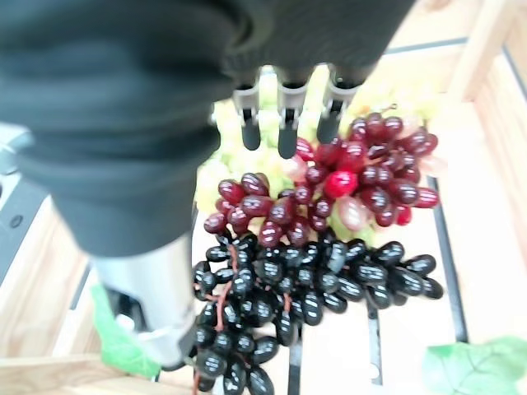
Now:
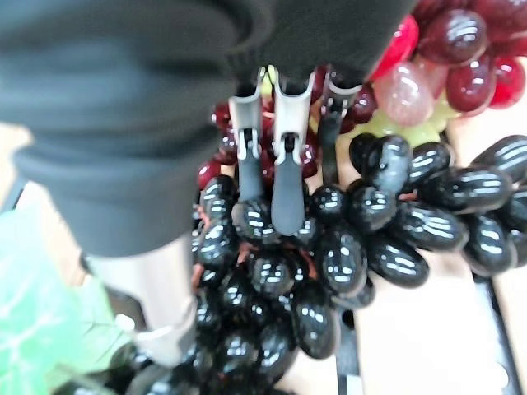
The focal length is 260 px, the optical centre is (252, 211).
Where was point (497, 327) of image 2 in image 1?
[377, 346]
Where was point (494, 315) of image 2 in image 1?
[376, 339]
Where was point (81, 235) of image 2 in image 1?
on the gripper
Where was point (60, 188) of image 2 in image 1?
on the gripper
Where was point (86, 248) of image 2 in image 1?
on the gripper
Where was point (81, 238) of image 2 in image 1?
on the gripper
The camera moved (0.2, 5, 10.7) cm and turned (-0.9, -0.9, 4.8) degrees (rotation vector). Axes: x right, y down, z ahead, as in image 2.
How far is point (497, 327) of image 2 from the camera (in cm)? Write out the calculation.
Same point in image 1: (377, 346)
Lens distortion: small
Without the rotation = (377, 346) rotated by (0.9, 0.9, -4.8) degrees = (392, 331)
Parallax in x = 392 - 497 = -105 px
Pixels from centre = 392 - 252 = 140 px
Depth = (focal length * move right - pixels from centre * move ahead) / parallax = (260 * 0.2 - 140 * 10.7) / (-105) = (52 - 1498) / (-105) = -1446 / (-105) = 13.8 cm
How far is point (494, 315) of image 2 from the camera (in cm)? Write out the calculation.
Same point in image 1: (376, 339)
Lens distortion: small
Without the rotation = (376, 339) rotated by (0.9, 0.9, -4.8) degrees = (390, 324)
Parallax in x = 390 - 494 = -104 px
Pixels from centre = 390 - 252 = 138 px
Depth = (focal length * move right - pixels from centre * move ahead) / parallax = (260 * 0.2 - 138 * 10.7) / (-104) = (52 - 1476.6) / (-104) = -1424.6 / (-104) = 13.7 cm
